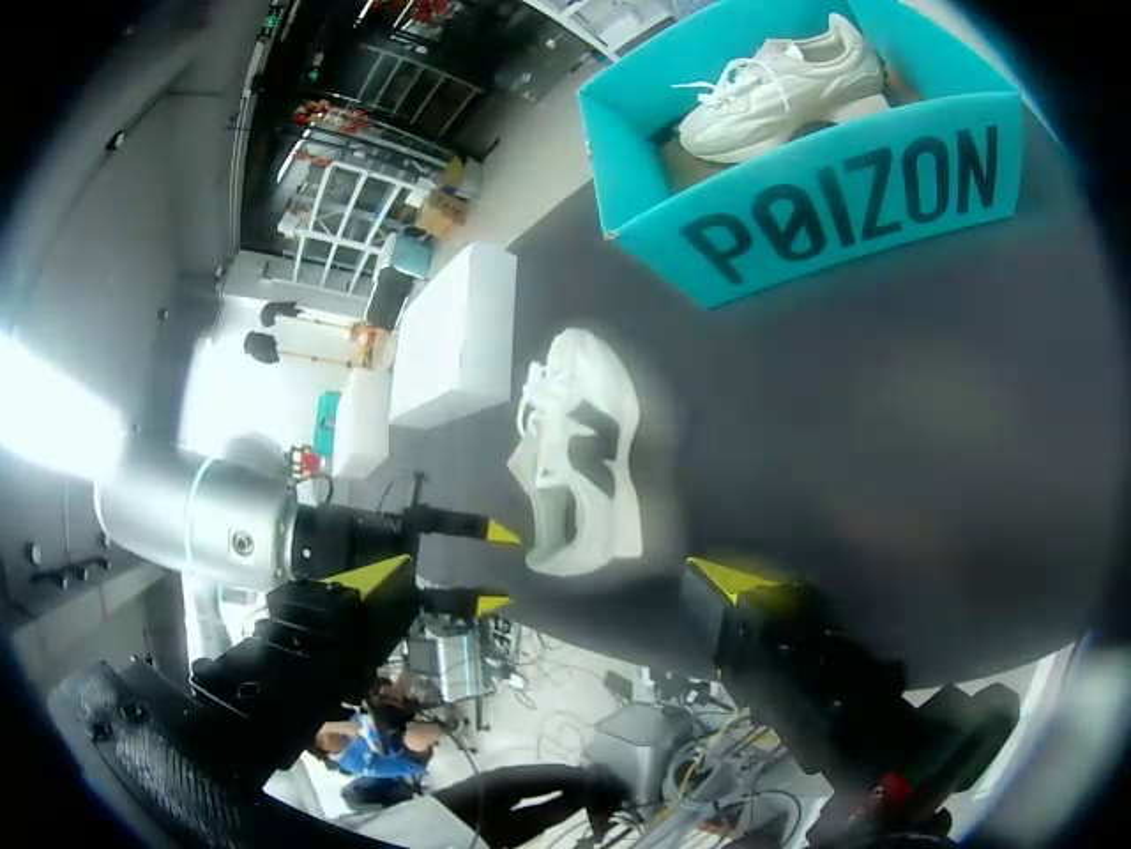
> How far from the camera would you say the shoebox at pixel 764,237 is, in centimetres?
23.7 cm
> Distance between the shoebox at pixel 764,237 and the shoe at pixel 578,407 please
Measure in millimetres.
253 mm
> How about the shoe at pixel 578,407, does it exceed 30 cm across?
no
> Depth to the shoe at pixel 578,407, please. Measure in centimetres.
40.0 cm
